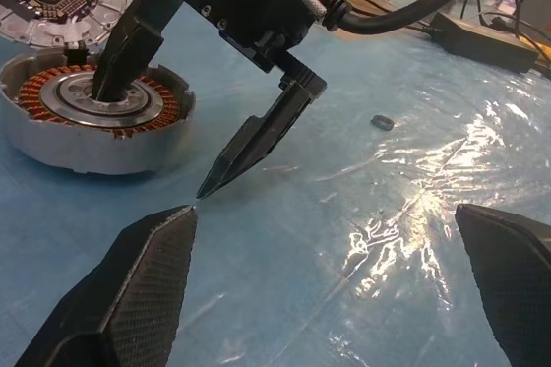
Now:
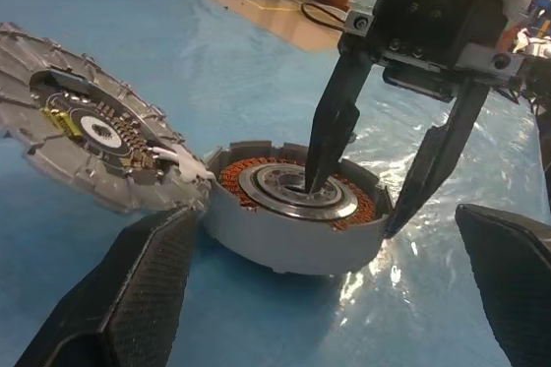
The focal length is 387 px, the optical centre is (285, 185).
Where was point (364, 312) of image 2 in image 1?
[395, 287]
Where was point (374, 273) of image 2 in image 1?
[406, 252]
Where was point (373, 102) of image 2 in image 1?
[412, 90]
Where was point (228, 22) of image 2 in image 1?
hidden
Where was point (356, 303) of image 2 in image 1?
[388, 278]
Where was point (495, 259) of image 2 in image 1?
on the gripper
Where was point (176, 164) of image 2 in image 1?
moved
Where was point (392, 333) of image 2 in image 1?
[420, 306]
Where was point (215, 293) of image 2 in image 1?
[258, 263]
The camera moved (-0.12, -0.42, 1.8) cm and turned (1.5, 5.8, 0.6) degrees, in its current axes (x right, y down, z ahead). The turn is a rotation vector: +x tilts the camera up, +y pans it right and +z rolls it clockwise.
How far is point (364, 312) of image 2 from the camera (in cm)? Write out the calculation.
Match in image 1: (395, 287)
Lens distortion: small
Corrected for the turn = (395, 287) rotated by (-1.5, -5.8, -0.6) degrees = (355, 294)
Shift in y = 294 - 312 = -18 px
Pixels from centre = 294 - 185 = 109 px
Depth = (focal length * move down - pixels from centre * move ahead) / shift = (387 * (-0.42) - 109 * 1.8) / (-18) = (-162.54 - 196.2) / (-18) = -358.74 / (-18) = 19.9 cm
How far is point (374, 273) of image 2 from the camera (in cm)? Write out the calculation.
Match in image 1: (406, 252)
Lens distortion: small
Corrected for the turn = (406, 252) rotated by (-1.5, -5.8, -0.6) degrees = (365, 260)
Shift in y = 260 - 273 = -13 px
Pixels from centre = 260 - 185 = 75 px
Depth = (focal length * move down - pixels from centre * move ahead) / shift = (387 * (-0.42) - 75 * 1.8) / (-13) = (-162.54 - 135) / (-13) = -297.54 / (-13) = 22.9 cm
